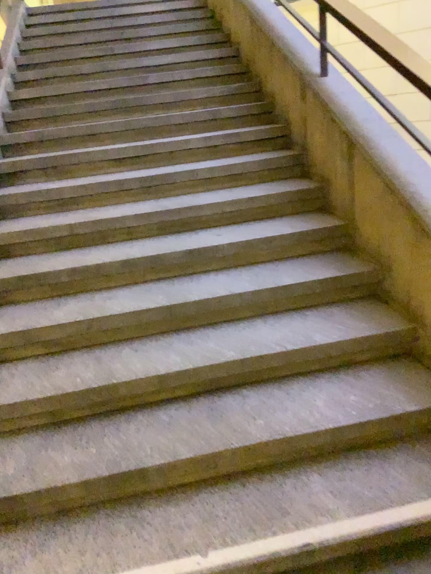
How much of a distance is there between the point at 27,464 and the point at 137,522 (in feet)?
1.46

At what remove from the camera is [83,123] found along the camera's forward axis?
3.49 meters

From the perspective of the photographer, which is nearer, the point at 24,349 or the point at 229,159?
the point at 24,349

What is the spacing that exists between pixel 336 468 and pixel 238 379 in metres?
0.52

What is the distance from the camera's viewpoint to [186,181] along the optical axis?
301 cm

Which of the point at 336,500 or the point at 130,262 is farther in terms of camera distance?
the point at 130,262

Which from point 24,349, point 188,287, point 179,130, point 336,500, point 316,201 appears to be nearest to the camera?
point 336,500

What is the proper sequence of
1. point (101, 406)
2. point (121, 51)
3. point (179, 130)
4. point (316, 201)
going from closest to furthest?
point (101, 406) → point (316, 201) → point (179, 130) → point (121, 51)

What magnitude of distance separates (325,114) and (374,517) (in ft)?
6.39

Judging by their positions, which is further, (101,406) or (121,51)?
(121,51)

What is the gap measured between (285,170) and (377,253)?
1027 millimetres

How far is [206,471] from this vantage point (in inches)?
68.0

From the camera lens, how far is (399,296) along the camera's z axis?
6.90 feet

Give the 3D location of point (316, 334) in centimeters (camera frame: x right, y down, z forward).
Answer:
(44, 23, 204)

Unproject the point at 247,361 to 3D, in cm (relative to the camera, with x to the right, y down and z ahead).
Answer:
(13, 33, 195)

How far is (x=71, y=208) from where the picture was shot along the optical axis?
9.21ft

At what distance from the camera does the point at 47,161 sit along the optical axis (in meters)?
3.12

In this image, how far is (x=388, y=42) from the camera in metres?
2.06

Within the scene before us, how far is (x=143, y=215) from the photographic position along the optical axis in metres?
2.69

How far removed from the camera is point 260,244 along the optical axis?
8.20 ft

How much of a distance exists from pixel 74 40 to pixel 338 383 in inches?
166

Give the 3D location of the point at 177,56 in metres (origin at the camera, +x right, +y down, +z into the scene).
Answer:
(-0.33, -2.00, 4.23)

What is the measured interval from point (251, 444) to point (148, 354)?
60 centimetres
